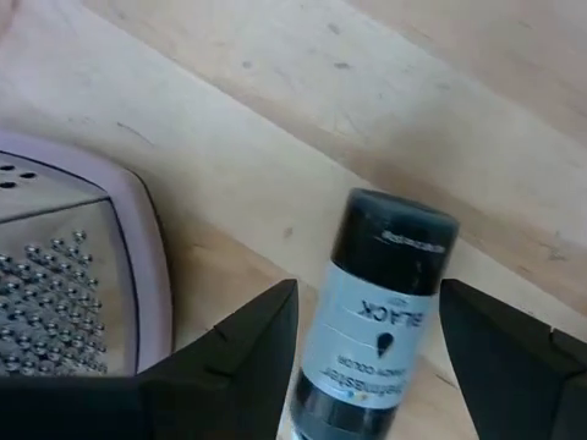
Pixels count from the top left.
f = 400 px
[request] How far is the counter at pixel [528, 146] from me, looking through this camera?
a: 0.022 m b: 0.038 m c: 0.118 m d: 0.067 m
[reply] c
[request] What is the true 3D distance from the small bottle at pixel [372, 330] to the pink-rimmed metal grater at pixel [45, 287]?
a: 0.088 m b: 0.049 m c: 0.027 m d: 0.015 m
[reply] a
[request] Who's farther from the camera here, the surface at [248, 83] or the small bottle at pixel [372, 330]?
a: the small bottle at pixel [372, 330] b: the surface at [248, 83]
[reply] b
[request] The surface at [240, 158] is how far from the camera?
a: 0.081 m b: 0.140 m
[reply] b
